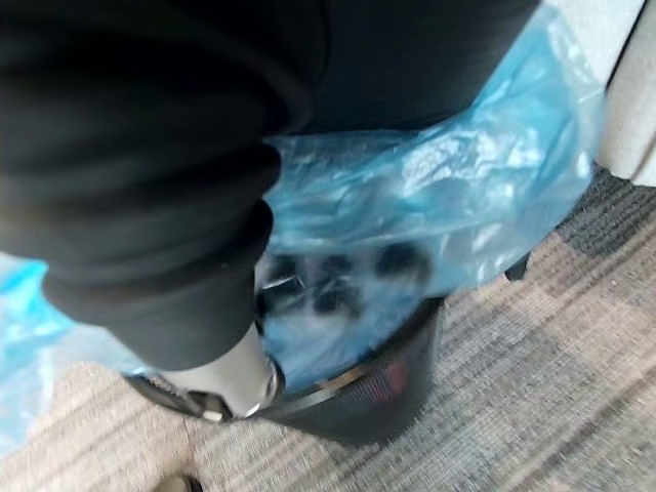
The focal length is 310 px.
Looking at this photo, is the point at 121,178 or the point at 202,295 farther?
the point at 202,295

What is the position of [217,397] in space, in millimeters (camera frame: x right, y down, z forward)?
(-44, 60, 134)

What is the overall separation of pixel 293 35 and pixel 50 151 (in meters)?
0.040

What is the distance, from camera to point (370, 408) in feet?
0.651

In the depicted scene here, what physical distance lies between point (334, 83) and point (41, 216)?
60mm

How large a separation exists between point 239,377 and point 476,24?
12.6 centimetres

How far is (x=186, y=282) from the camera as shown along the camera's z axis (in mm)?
70

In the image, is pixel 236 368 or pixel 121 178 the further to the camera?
pixel 236 368

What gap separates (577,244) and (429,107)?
15.11 inches

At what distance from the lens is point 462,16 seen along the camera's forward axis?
8.8 centimetres

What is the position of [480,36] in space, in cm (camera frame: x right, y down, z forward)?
(3.5, -4.8, 6.6)

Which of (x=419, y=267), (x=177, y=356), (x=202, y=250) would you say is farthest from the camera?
(x=419, y=267)

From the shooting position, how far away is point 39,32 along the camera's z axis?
0.155 feet

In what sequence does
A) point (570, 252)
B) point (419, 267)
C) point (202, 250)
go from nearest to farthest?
point (202, 250) < point (419, 267) < point (570, 252)

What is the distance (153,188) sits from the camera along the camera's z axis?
0.053m

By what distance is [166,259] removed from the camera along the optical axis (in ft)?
0.223

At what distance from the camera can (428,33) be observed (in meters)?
0.061

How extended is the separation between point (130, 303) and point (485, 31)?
0.318 feet

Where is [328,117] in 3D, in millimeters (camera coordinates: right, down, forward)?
(2, -35, 77)

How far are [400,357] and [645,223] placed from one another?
1.265 feet

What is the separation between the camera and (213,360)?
0.328 feet

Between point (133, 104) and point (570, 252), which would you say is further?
point (570, 252)

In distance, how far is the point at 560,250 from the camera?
36.2cm
